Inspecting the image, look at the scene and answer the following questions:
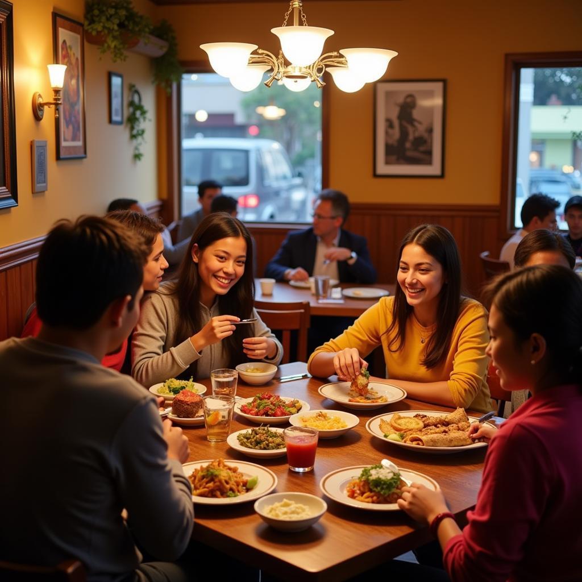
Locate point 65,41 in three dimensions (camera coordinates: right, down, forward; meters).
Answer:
(-1.35, -1.49, 4.47)

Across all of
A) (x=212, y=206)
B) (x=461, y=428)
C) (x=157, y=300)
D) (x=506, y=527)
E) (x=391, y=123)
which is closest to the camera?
(x=506, y=527)

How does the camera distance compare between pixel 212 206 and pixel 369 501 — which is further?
pixel 212 206

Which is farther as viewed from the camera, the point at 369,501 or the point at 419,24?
the point at 419,24

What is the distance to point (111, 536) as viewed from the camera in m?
1.36

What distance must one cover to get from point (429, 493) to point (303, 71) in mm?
2114

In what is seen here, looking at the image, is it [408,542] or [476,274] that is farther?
[476,274]

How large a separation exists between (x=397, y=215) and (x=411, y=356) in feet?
12.1

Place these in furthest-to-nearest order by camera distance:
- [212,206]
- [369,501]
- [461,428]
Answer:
[212,206]
[461,428]
[369,501]

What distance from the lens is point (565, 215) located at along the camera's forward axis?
5.38m

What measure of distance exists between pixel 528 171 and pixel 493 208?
1.54 ft

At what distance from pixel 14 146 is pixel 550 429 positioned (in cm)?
327

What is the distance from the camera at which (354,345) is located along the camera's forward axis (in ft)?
9.05

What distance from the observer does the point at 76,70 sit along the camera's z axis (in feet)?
15.3

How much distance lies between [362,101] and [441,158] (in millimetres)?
795

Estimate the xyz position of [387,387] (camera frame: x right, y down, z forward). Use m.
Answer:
(0.32, 0.32, 2.48)

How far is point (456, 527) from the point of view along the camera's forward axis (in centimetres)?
155

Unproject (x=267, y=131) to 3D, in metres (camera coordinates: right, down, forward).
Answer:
(-0.21, -1.44, 6.72)

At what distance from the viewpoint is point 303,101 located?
21.2 ft

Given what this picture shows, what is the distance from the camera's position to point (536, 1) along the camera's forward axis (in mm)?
5762

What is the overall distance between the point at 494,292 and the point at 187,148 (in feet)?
18.2

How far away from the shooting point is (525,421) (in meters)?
1.41

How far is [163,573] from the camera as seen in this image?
5.38ft
